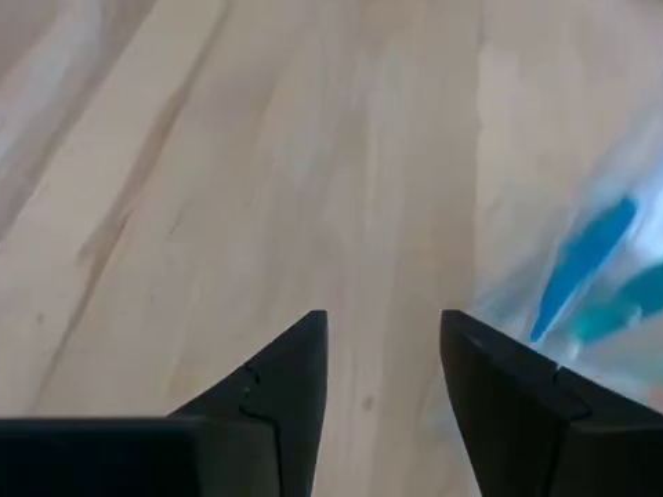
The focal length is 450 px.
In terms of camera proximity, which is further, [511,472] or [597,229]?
[597,229]

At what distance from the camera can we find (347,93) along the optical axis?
11.80 inches

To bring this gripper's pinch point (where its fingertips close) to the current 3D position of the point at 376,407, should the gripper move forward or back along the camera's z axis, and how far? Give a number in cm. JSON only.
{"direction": "forward", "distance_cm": 9.7}

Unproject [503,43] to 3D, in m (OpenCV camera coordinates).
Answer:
(0.143, -0.170, 0.366)

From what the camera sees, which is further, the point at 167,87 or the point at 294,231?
the point at 167,87

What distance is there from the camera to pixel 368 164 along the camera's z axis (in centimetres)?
27.4

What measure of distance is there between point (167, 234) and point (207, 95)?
9.8cm

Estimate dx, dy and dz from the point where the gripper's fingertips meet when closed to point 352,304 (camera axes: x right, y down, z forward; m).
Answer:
(-0.002, 0.009, 0.119)

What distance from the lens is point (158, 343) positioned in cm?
20.0

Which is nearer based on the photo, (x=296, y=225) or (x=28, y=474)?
(x=28, y=474)

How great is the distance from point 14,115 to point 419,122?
236mm

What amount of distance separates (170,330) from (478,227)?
7.14 inches

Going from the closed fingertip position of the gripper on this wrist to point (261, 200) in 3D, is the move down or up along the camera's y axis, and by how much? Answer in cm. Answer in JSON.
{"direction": "up", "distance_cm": 4.5}

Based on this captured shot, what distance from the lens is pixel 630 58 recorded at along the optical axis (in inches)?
15.60

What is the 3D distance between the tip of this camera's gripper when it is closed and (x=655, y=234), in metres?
0.120

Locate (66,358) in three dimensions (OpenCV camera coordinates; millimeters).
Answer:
(-112, 46, 189)

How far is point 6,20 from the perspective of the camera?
26.8 cm

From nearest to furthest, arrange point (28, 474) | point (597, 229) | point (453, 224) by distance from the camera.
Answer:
1. point (28, 474)
2. point (597, 229)
3. point (453, 224)

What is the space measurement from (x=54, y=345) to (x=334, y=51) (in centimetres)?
25.1

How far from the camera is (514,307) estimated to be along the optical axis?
0.247 m

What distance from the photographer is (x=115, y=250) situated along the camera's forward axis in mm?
215

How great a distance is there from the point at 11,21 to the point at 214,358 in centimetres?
24.1

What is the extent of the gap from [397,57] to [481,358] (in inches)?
11.64

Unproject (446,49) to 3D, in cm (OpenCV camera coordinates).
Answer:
(9.0, -15.6, 34.6)

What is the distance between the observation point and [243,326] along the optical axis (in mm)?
211

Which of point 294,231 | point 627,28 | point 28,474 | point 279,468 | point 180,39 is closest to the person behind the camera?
point 28,474

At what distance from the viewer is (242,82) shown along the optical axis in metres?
0.285
